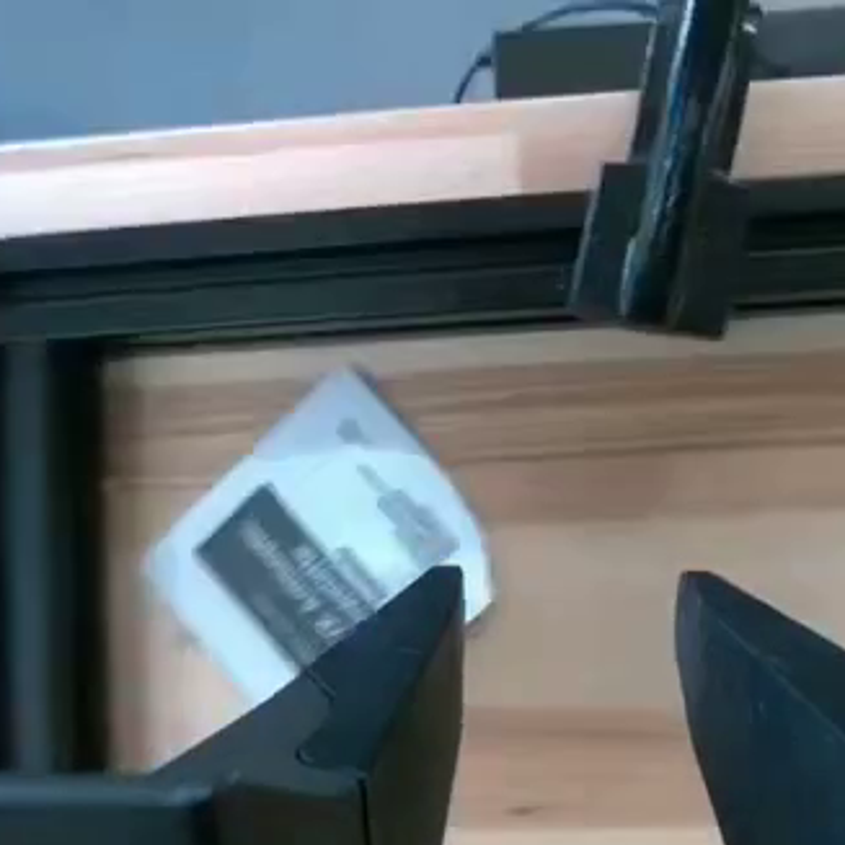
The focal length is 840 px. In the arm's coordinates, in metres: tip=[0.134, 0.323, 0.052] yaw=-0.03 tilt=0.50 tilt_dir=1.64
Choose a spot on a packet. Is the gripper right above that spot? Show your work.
Packet: pixel (324, 546)
Where the gripper would land: (578, 614)
Offset right in the picture: about -0.045 m
Offset up in the picture: about 0.013 m
Picture right, in the arm's axes = (cos(yaw), sin(yaw)) = (cos(-0.03), sin(-0.03)) = (1.000, -0.030)
Picture up, in the arm's axes = (-sin(yaw), cos(yaw)) = (0.030, 1.000)
Move = offset right * picture right + offset up * picture up = -0.045 * (1.000, -0.030) + 0.013 * (0.030, 1.000) = (-0.045, 0.014) m
Goal = tip + move = (0.134, 0.323) + (-0.045, 0.014) = (0.089, 0.337) m
Distance to move = sqrt((-0.045)^2 + 0.014^2) = 0.047 m
Lined up (within 0.02 m)? 0.047 >= 0.02, so no
